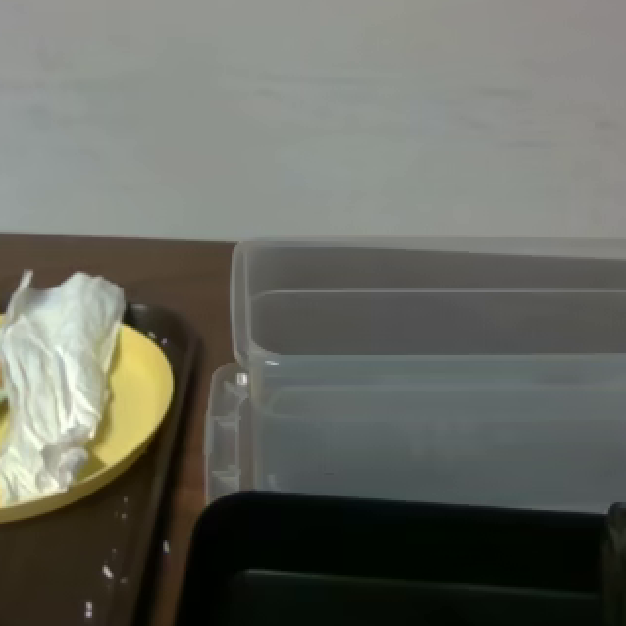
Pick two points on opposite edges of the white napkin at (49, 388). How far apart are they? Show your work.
Actual span ≈ 6.0 cm
Endpoints: (6, 381), (107, 399)
Span in the image = sqrt((107 - 6)^2 + (399 - 381)^2) = 103 px
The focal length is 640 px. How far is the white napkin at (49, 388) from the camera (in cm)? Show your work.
Depth = focal length * actual span / span in the image = 640 * 6.0 / 103 = 37.3 cm
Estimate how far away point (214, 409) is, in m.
0.391
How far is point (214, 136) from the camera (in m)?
0.575
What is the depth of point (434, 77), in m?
0.545
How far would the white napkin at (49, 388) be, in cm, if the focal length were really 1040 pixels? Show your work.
Depth = focal length * actual span / span in the image = 1040 * 6.0 / 103 = 60.6 cm
